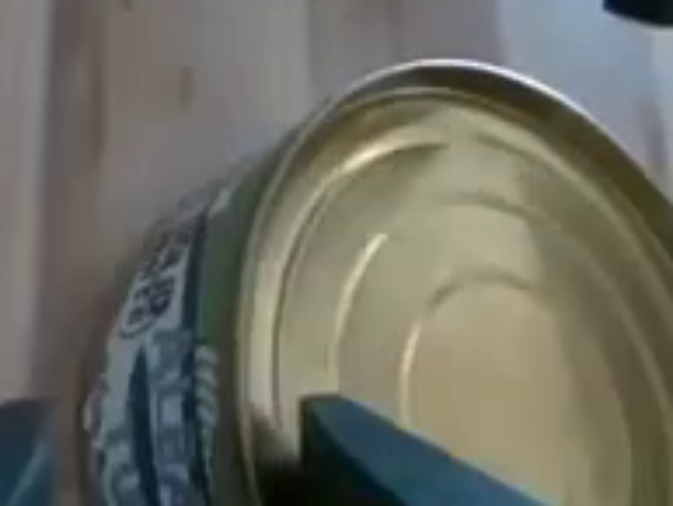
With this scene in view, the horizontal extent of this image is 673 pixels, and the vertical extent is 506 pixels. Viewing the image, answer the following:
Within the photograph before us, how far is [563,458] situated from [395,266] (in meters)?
0.029

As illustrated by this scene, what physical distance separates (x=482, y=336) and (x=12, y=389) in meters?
0.049

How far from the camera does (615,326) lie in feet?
0.447

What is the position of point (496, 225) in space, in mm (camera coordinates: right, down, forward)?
(16, -3, 128)

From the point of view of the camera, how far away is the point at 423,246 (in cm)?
12.0

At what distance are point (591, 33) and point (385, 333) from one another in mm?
109

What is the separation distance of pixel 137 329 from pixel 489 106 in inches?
1.83

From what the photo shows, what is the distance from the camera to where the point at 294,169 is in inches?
4.27

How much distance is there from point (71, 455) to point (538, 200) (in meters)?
0.058

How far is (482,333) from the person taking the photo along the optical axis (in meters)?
0.124

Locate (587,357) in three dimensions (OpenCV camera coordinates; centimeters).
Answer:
(2.6, 1.1, 13.3)

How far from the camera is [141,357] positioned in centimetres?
10.8

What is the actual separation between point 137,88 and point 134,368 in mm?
45

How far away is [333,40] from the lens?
165 mm

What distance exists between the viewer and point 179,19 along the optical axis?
14.7 centimetres

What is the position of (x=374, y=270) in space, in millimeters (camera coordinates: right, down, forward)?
(3, 2, 115)

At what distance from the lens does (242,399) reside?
97 millimetres

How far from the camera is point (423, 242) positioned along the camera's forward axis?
0.120 m
